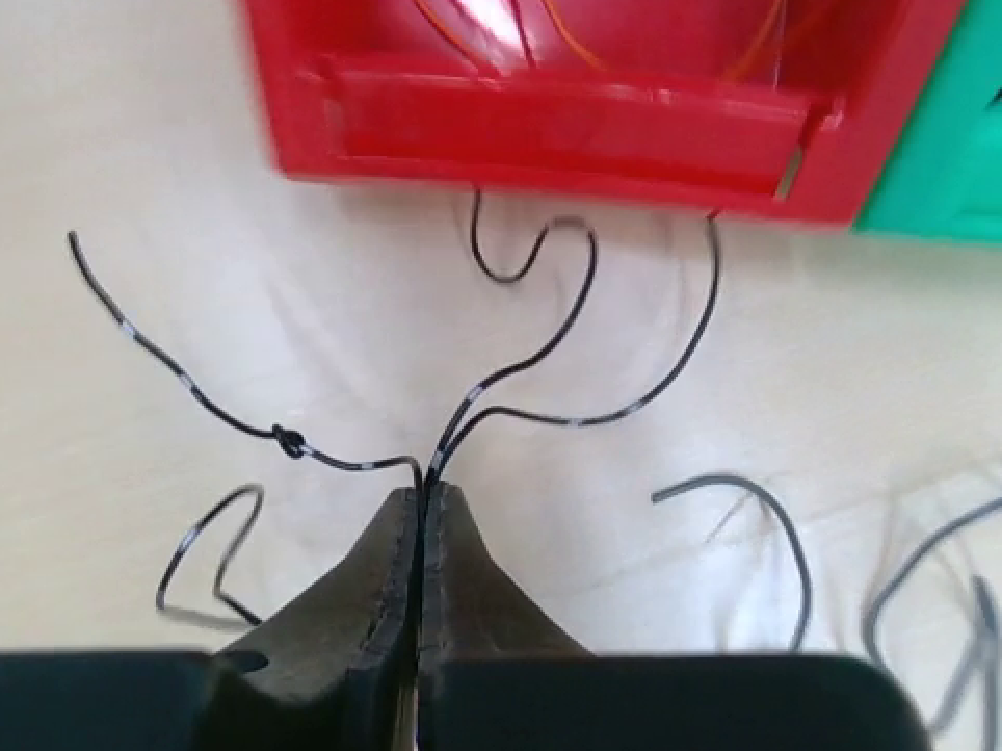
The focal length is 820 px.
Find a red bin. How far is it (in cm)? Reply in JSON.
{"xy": [714, 50], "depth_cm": 19.8}
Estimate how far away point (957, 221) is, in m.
0.16
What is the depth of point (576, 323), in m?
0.20
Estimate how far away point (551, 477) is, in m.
0.20
